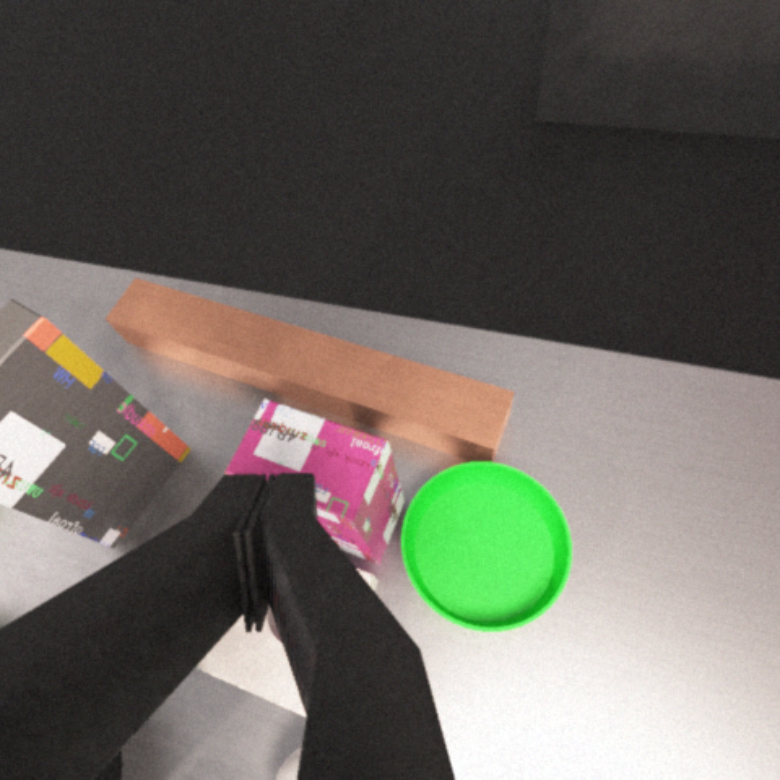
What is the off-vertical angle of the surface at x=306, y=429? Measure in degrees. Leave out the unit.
90
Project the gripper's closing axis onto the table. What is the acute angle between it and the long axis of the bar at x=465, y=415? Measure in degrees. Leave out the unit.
24
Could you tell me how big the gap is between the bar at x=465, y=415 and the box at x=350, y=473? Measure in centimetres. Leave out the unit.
3.0
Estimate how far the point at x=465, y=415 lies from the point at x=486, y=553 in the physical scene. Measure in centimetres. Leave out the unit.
6.1
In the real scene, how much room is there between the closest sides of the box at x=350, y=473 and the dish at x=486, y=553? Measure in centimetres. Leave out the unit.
0.6
